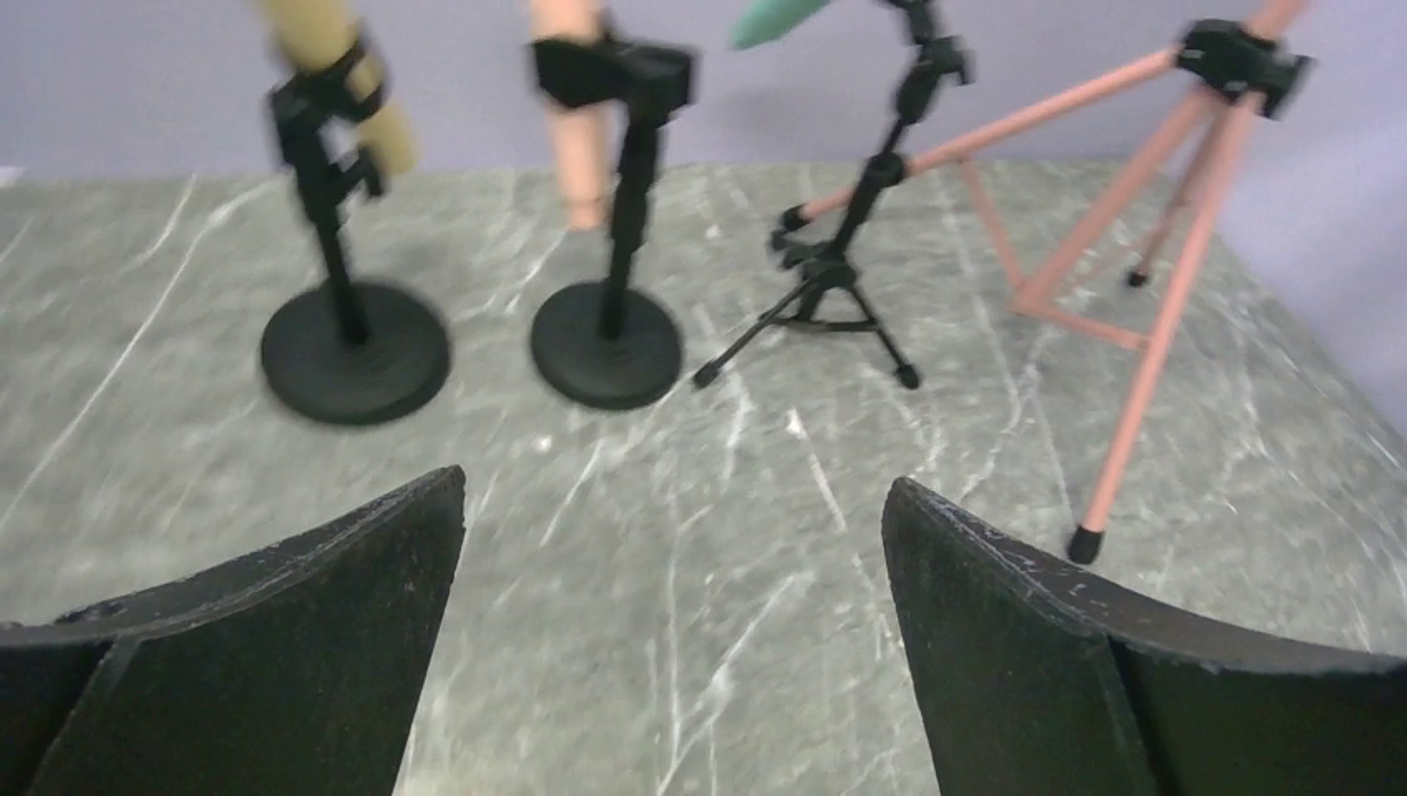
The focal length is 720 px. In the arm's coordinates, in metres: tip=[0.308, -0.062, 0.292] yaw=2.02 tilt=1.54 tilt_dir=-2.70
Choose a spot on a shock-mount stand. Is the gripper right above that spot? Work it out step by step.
Shock-mount stand: at (354, 349)
Spot straight below the gripper: (578, 758)
Gap right in the image ≈ -0.168 m
Gap up in the image ≈ 0.221 m
Image right, in the arm's axes = (cos(yaw), sin(yaw)) = (cos(2.02), sin(2.02)) = (-0.434, 0.901)
Image up, in the arm's axes = (-sin(yaw), cos(yaw)) = (-0.901, -0.434)
Move = gap right · image right + gap up · image up = -0.168 · (-0.434, 0.901) + 0.221 · (-0.901, -0.434) = (-0.126, -0.247) m
Goal = tip + move = (0.308, -0.062) + (-0.126, -0.247) = (0.182, -0.309) m
Distance to move = √((-0.126)² + (-0.247)²) = 0.277 m
Lined up (within 0.02 m)? 0.277 ≥ 0.02, so no
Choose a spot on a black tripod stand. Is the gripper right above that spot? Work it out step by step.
Black tripod stand: at (828, 272)
Spot straight below the gripper: (578, 758)
Gap right in the image ≈ 0.132 m
Gap up in the image ≈ 0.297 m
Image right, in the arm's axes = (cos(yaw), sin(yaw)) = (cos(2.02), sin(2.02)) = (-0.434, 0.901)
Image up, in the arm's axes = (-sin(yaw), cos(yaw)) = (-0.901, -0.434)
Move = gap right · image right + gap up · image up = 0.132 · (-0.434, 0.901) + 0.297 · (-0.901, -0.434) = (-0.325, -0.010) m
Goal = tip + move = (0.308, -0.062) + (-0.325, -0.010) = (-0.017, -0.072) m
Distance to move = √((-0.325)² + (-0.010)²) = 0.325 m
Lined up (within 0.02 m)? 0.325 ≥ 0.02, so no
